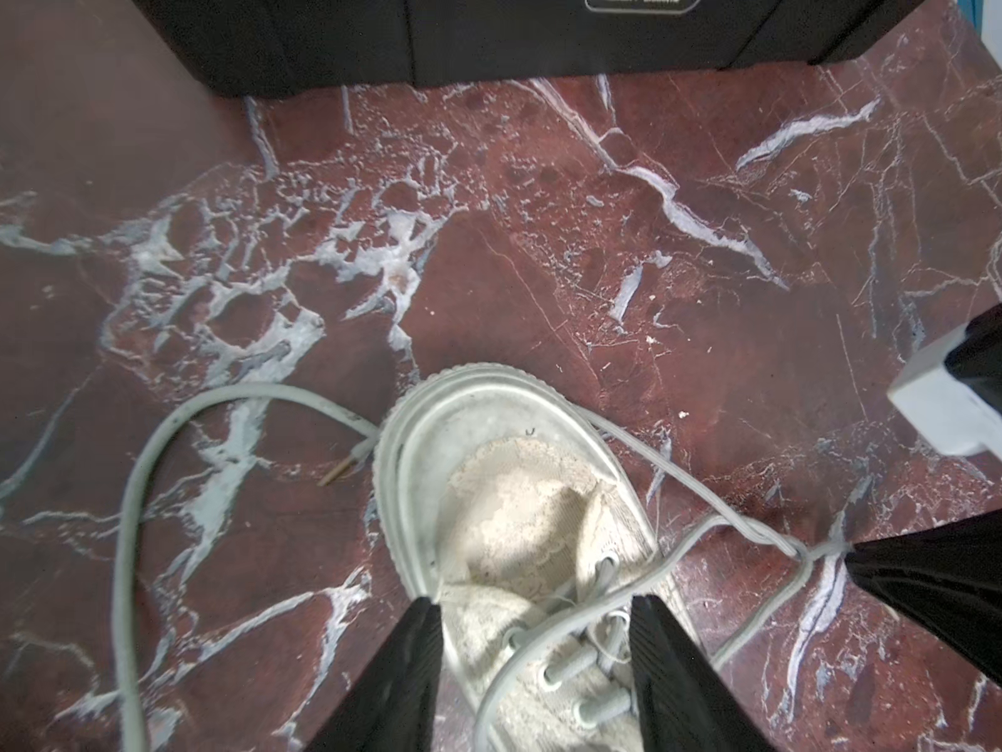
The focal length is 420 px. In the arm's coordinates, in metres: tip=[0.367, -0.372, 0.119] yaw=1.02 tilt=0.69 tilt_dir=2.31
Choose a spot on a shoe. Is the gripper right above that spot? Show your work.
Shoe: pixel (506, 456)
Spot straight below the gripper: (495, 552)
Offset right in the picture ≈ 0.002 m
Offset up in the picture ≈ 0.033 m
Picture right, in the arm's axes = (cos(yaw), sin(yaw)) = (cos(1.02), sin(1.02)) = (0.523, 0.852)
Picture up, in the arm's axes = (-sin(yaw), cos(yaw)) = (-0.852, 0.523)
Move = offset right × picture right + offset up × picture up = 0.002 × (0.523, 0.852) + 0.033 × (-0.852, 0.523) = (-0.027, 0.019) m
Goal = tip + move = (0.367, -0.372) + (-0.027, 0.019) = (0.340, -0.353) m
Length of the move = √((-0.027)² + 0.019²) = 0.033 m
Lined up (within 0.02 m)? 0.033 ≥ 0.02, so no
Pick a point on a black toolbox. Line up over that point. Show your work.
Black toolbox: pixel (455, 39)
Spot straight below the gripper: (495, 552)
Offset right in the picture ≈ -0.022 m
Offset up in the picture ≈ 0.208 m
Picture right, in the arm's axes = (cos(yaw), sin(yaw)) = (cos(1.02), sin(1.02)) = (0.523, 0.852)
Picture up, in the arm's axes = (-sin(yaw), cos(yaw)) = (-0.852, 0.523)
Move = offset right × picture right + offset up × picture up = -0.022 × (0.523, 0.852) + 0.208 × (-0.852, 0.523) = (-0.189, 0.090) m
Goal = tip + move = (0.367, -0.372) + (-0.189, 0.090) = (0.178, -0.282) m
Length of the move = √((-0.189)² + 0.090²) = 0.209 m
Lined up already (within 0.02 m)? 0.209 ≥ 0.02, so no
